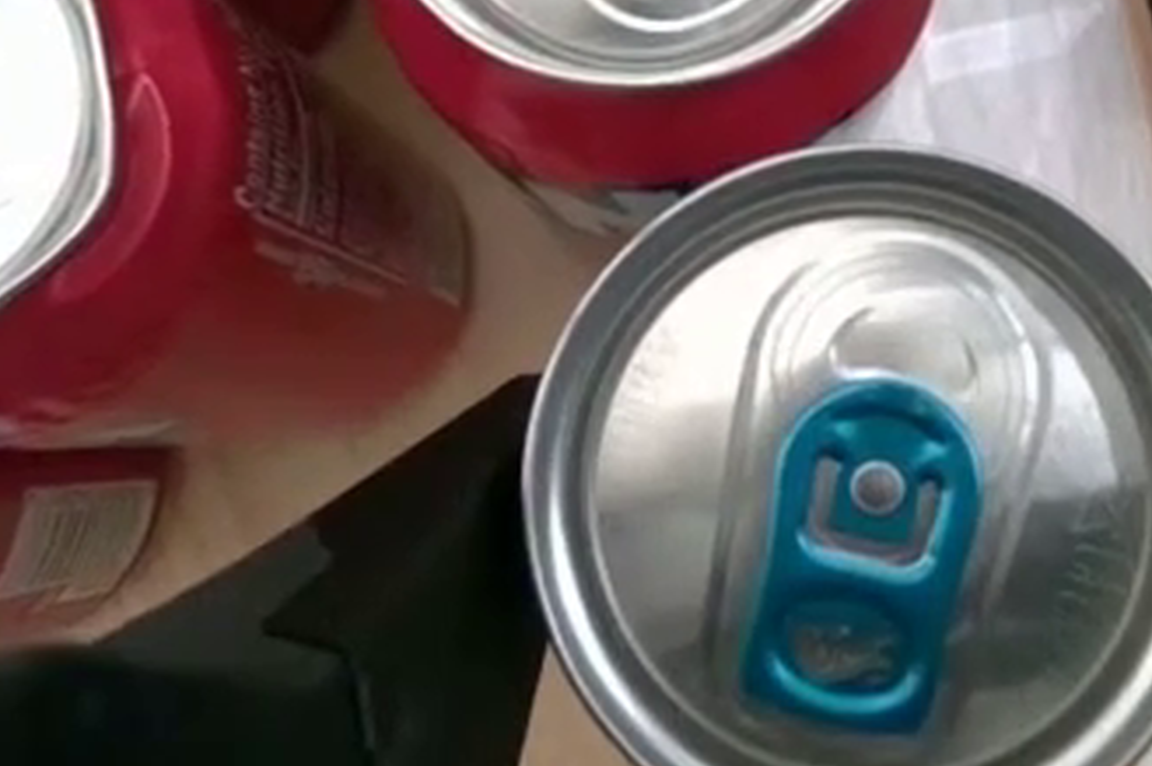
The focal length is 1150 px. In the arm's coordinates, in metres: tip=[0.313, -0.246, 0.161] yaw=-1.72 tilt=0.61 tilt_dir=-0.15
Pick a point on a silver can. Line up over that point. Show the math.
Silver can: at (884, 445)
Spot straight below the gripper: (847, 449)
Offset right in the picture ≈ 0.000 m
Offset up in the picture ≈ -0.002 m
Picture right, in the arm's axes = (cos(yaw), sin(yaw)) = (cos(-1.72), sin(-1.72)) = (-0.149, -0.989)
Picture up, in the arm's axes = (-sin(yaw), cos(yaw)) = (0.989, -0.149)
Move = offset right × picture right + offset up × picture up = 0.000 × (-0.149, -0.989) + (-0.002) × (0.989, -0.149) = (-0.002, 0.000) m
Goal = tip + move = (0.313, -0.246) + (-0.002, 0.000) = (0.311, -0.246) m
Length of the move = √((-0.002)² + 0.000²) = 0.002 m
Lined up before the move (within 0.02 m)? 0.002 < 0.02, so yes
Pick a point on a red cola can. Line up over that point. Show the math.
Red cola can: at (19, 222)
Spot straight below the gripper: (847, 449)
Offset right in the picture ≈ -0.082 m
Offset up in the picture ≈ 0.021 m
Picture right, in the arm's axes = (cos(yaw), sin(yaw)) = (cos(-1.72), sin(-1.72)) = (-0.149, -0.989)
Picture up, in the arm's axes = (-sin(yaw), cos(yaw)) = (0.989, -0.149)
Move = offset right × picture right + offset up × picture up = -0.082 × (-0.149, -0.989) + 0.021 × (0.989, -0.149) = (0.033, 0.078) m
Goal = tip + move = (0.313, -0.246) + (0.033, 0.078) = (0.346, -0.168) m
Length of the move = √(0.033² + 0.078²) = 0.085 m
Lined up before the move (within 0.02 m)? 0.085 ≥ 0.02, so no
